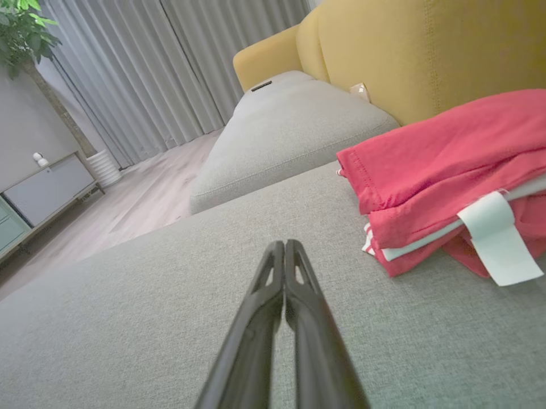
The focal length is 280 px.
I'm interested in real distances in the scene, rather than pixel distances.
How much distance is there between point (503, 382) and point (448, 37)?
55.6 centimetres

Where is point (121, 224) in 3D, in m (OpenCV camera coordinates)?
(-1.010, 0.133, 1.887)

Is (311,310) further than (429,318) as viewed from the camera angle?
No

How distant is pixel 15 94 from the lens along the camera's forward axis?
2.778 m

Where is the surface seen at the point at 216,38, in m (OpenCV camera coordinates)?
(-0.651, -1.913, 3.388)

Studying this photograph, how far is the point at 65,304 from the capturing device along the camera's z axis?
1.179 ft

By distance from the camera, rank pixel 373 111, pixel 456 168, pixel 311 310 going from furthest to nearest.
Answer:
pixel 373 111 → pixel 456 168 → pixel 311 310

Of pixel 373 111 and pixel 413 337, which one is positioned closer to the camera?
pixel 413 337

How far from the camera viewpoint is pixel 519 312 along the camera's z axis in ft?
0.482

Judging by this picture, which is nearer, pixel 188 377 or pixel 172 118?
pixel 188 377

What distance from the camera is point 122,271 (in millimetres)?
372

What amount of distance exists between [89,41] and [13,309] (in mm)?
3985

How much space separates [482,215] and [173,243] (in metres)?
0.349

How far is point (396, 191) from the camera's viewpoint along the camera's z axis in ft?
0.679

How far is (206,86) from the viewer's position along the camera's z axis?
361.1 cm

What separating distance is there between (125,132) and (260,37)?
2.109 m

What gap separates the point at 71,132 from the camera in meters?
3.126

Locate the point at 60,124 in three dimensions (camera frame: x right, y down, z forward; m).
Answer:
(-2.349, -0.887, 3.178)

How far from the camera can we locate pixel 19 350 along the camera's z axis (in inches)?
12.17

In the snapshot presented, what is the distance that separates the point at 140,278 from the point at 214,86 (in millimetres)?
3669

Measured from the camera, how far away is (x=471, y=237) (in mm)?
181

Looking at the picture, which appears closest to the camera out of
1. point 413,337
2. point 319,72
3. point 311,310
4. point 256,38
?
point 311,310

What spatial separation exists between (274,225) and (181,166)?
2.587 m
